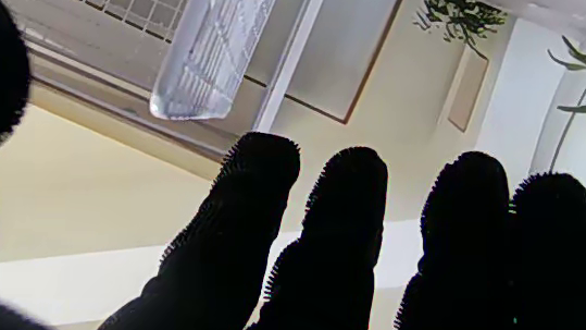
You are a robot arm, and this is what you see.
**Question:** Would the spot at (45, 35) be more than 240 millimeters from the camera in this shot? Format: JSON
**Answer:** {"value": true}

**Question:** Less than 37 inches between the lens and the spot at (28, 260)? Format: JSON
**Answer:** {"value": true}

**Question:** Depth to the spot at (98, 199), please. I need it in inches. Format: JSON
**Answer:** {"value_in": 18.8}

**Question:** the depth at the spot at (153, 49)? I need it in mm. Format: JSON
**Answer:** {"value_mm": 484}

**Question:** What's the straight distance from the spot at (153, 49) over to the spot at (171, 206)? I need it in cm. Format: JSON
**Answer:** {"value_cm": 13.0}

